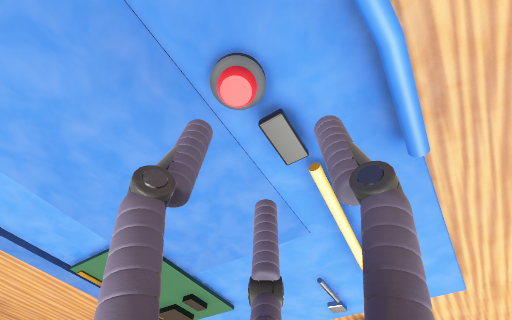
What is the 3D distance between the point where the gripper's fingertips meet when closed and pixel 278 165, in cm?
17.4

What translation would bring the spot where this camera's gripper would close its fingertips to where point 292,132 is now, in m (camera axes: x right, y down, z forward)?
(0.032, -0.032, 0.120)

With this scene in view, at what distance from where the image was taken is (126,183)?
0.325m

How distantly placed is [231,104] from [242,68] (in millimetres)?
32

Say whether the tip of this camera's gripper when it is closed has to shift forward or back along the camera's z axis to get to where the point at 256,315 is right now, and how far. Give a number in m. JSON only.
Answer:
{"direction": "back", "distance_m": 0.022}

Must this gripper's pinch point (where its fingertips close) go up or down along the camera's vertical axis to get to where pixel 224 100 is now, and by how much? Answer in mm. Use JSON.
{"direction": "up", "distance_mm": 59}

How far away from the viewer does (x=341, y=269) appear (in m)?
0.429

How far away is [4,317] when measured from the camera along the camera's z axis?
0.616 meters

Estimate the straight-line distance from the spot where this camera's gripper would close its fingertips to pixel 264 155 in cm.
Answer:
16.5

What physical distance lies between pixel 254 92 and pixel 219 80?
32mm

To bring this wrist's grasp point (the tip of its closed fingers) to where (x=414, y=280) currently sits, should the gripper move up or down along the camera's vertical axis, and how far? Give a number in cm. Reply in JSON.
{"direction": "down", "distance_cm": 2.1}

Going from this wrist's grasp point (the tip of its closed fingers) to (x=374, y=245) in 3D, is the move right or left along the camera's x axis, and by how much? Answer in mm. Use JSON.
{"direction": "right", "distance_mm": 26}

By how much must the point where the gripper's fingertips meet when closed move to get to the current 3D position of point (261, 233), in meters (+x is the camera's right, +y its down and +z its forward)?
(-0.001, 0.034, 0.006)

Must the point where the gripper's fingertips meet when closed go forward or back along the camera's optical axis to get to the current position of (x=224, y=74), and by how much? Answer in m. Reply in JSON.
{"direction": "forward", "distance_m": 0.088}

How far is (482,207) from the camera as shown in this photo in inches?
13.64

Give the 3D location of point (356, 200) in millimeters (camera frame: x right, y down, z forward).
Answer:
(35, 14, 88)

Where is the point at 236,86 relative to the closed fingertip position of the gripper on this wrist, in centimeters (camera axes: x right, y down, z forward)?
(-2.1, -6.9, 9.0)

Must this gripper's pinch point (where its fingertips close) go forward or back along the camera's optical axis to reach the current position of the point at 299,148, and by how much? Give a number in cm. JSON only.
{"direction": "forward", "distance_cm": 13.1}

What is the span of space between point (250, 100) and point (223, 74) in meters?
0.032

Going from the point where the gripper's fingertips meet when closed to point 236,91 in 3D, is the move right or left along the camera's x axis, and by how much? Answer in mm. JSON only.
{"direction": "left", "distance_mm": 21}
